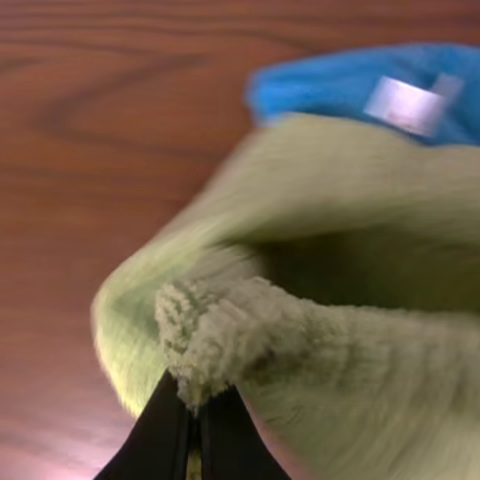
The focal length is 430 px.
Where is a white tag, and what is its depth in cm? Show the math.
Location: (407, 106)
Edge pixels: (380, 80), (443, 112)
Apparent size = sqrt((443 - 380)**2 + (112 - 80)**2) = 71 px
True size ~ 3.1 cm
Depth = focal length * true size / apparent size = 430 * 3.1 / 71 = 18.8 cm
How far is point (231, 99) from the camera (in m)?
0.244
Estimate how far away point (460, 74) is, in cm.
19.0
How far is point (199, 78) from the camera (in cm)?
25.1
